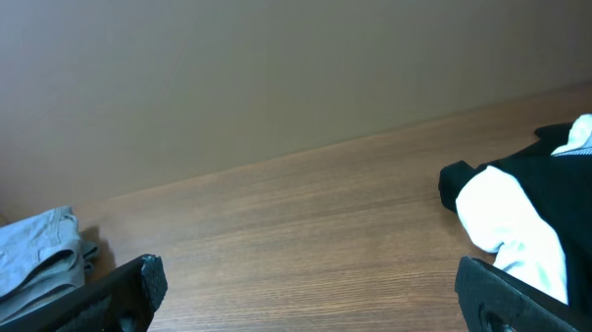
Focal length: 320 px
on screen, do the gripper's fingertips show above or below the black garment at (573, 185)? Below
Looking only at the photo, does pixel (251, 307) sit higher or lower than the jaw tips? Lower
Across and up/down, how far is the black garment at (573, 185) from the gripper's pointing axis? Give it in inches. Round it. 10 in to the right / 4 in down
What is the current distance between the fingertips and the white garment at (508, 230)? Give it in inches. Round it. 10 in
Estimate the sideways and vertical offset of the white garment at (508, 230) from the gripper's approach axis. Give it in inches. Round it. 7 in to the right / 4 in down
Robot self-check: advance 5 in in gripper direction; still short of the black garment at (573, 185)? Yes
